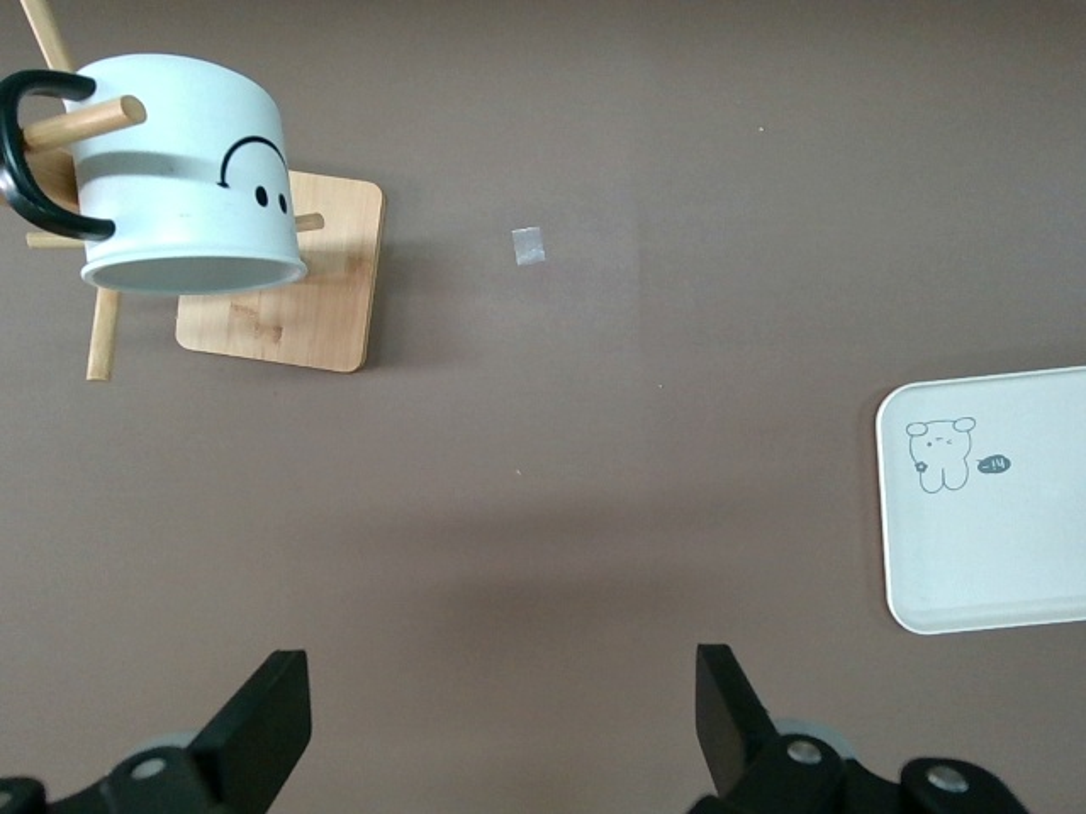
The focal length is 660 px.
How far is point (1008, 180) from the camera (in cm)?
54.4
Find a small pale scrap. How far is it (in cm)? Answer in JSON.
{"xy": [526, 238], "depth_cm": 55.2}
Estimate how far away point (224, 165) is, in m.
0.280
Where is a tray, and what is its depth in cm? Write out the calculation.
Location: (981, 457)
Endpoints: (979, 379), (995, 626)
Size in pixels = sqrt((995 - 979)**2 + (626 - 379)**2) = 248 px
Physical size ~ 21.5 cm
Depth = focal length * physical size / size in pixels = 660 * 21.5 / 248 = 57.2 cm
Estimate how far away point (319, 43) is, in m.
0.544
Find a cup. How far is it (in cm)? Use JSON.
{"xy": [187, 211], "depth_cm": 27.1}
